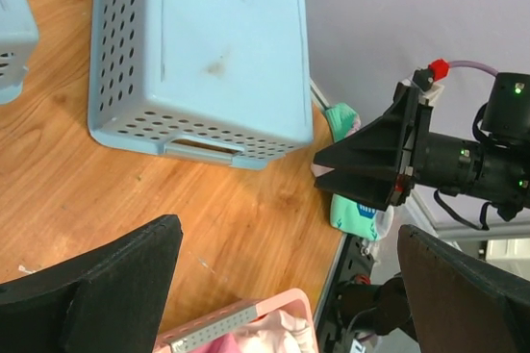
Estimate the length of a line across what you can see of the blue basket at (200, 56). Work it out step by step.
Actual size ≈ 21.0 cm
Opposite edges: (91, 57), (307, 57)
Apparent size = 307 − 91 = 216 px
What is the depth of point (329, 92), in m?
0.644
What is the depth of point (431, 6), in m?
0.479
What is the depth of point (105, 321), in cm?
8.9
